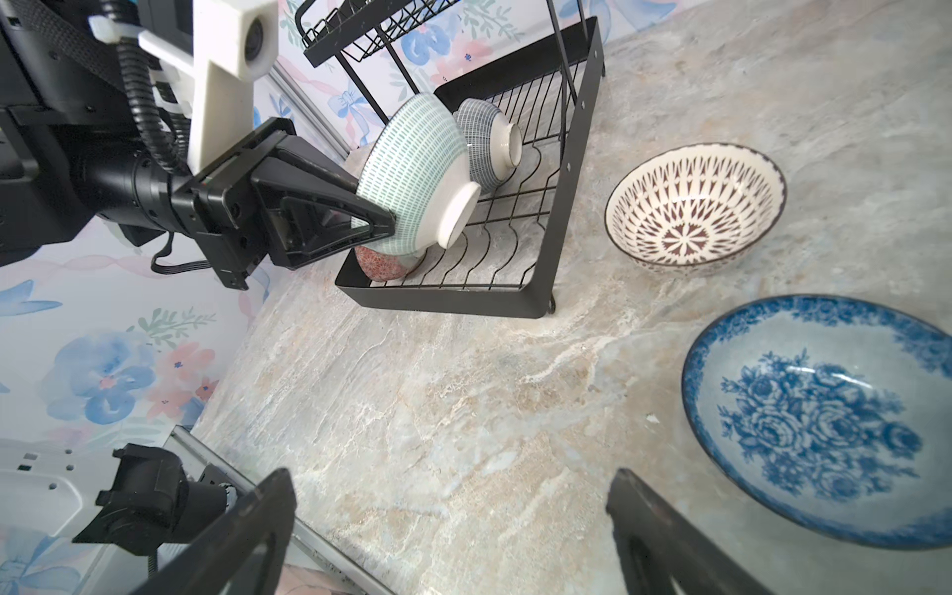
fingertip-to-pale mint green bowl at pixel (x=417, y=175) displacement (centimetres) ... 2.6 left, 5.8 up, 15.9 forward
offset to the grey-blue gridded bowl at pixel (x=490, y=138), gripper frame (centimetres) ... 3.8 right, 6.9 up, 37.9 forward
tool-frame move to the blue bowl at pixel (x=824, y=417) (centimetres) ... 22.4 right, 6.4 down, 9.0 forward
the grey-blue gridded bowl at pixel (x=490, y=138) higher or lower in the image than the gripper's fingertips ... higher
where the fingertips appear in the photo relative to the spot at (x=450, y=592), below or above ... above
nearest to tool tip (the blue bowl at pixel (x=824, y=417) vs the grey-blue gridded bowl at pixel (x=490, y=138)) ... blue bowl
